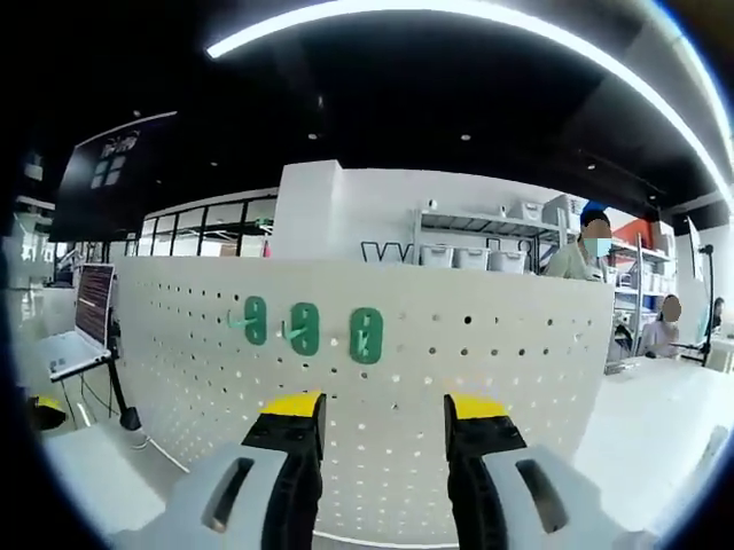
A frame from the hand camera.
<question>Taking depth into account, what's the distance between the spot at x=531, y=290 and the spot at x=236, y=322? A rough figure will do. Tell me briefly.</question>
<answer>It comes to 26 cm.</answer>
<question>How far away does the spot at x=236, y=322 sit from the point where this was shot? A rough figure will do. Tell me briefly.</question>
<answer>Close to 20 cm.</answer>
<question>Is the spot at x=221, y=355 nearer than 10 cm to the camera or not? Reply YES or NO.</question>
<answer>NO.</answer>
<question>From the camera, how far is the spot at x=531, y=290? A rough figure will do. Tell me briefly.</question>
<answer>About 17 cm.</answer>
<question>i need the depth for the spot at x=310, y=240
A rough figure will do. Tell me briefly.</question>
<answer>Close to 256 cm.</answer>
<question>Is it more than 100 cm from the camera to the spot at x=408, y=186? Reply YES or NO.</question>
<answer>YES.</answer>
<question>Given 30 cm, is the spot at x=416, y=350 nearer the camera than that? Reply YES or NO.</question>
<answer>YES.</answer>
